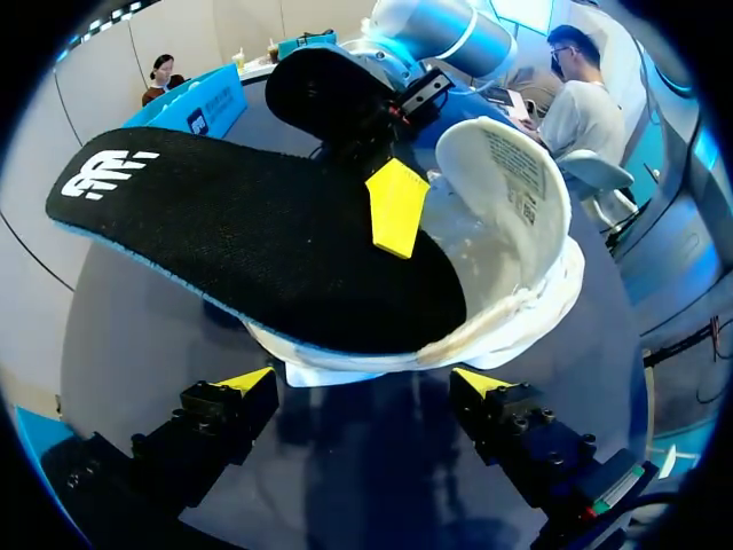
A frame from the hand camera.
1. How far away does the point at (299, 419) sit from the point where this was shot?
15.8 centimeters
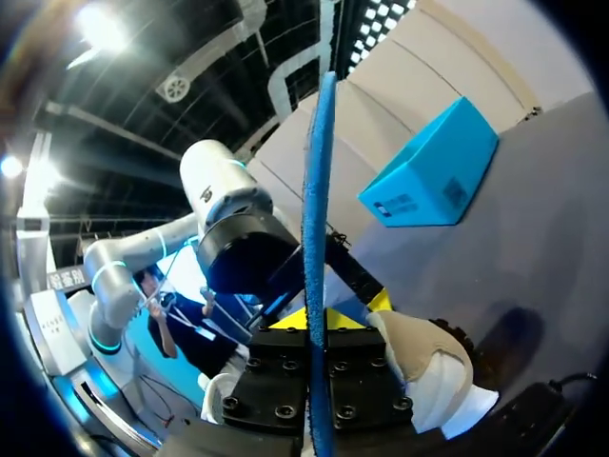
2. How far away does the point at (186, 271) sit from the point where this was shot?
157.6 centimeters
